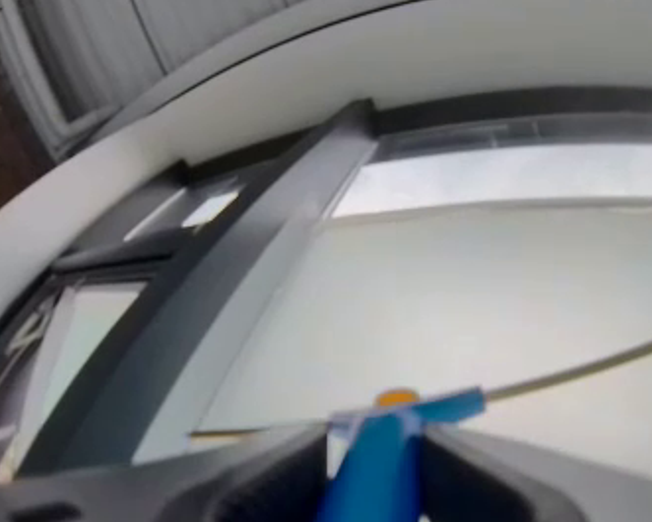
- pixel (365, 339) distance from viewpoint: 31.0 cm.
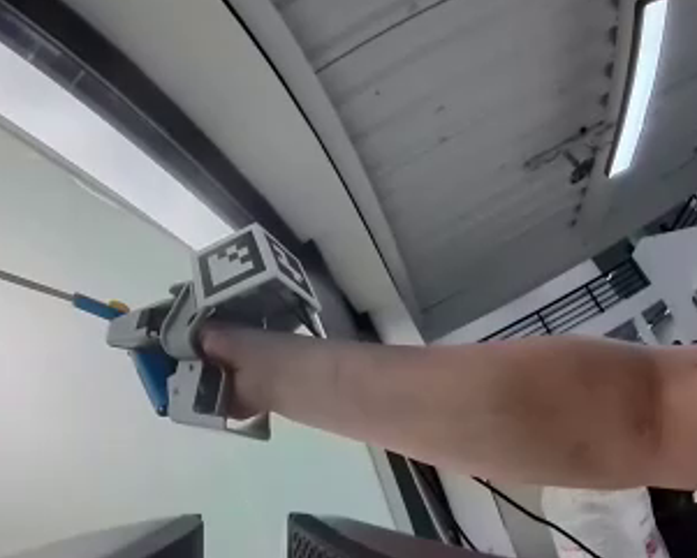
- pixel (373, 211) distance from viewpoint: 186.8 cm.
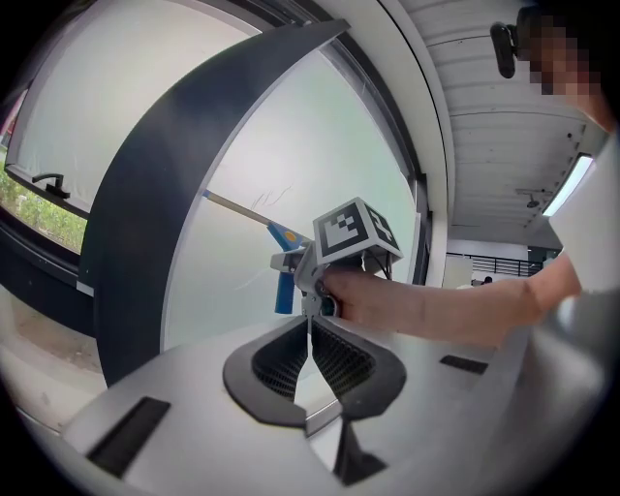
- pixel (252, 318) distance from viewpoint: 28.4 cm.
